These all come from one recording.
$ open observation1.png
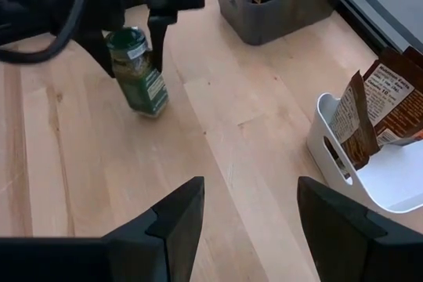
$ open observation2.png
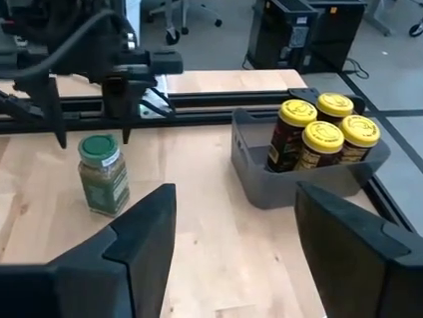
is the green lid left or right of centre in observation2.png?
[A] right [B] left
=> B
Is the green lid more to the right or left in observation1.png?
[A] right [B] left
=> B
